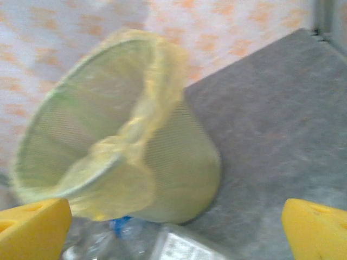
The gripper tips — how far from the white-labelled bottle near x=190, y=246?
approximately 296 mm
